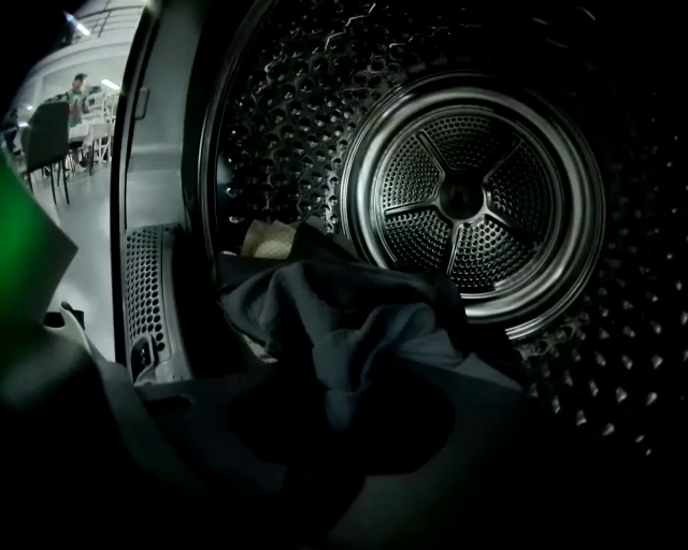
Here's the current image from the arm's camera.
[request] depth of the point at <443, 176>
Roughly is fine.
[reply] About 28 cm.
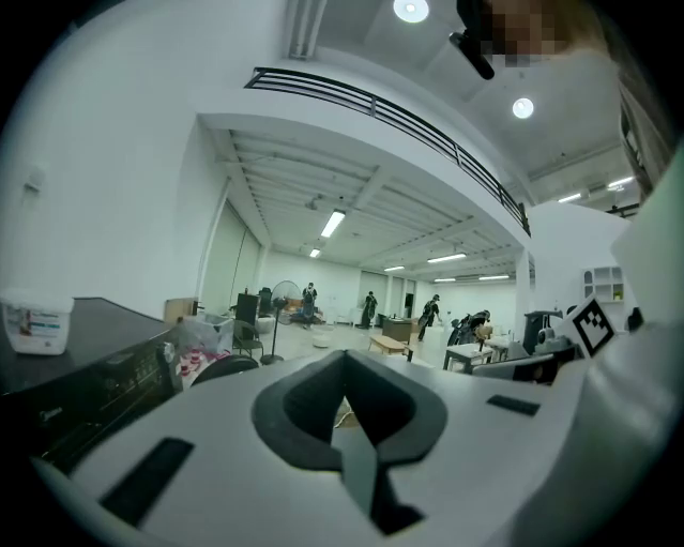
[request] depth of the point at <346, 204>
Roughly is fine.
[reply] About 271 cm.
